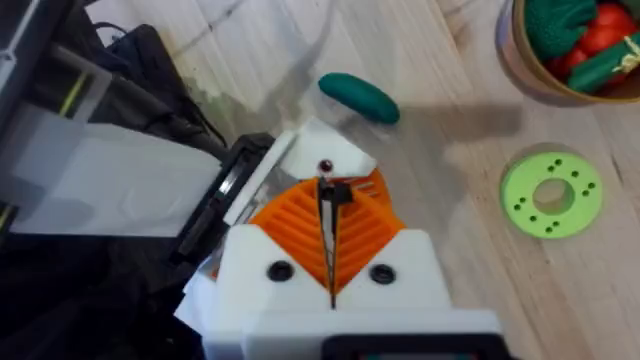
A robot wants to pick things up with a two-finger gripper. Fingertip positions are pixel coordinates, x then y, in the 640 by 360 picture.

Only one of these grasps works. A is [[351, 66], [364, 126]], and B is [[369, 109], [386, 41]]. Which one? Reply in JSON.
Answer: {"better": "A", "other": "finger_hits_object"}

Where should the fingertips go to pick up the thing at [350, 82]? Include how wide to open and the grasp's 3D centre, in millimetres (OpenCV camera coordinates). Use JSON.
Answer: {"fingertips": [[350, 119], [372, 73]], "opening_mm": 53, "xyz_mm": [39, -82, 386]}

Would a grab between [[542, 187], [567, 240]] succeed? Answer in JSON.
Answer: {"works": true}

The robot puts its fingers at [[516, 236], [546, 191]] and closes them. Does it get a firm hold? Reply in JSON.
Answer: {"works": true}

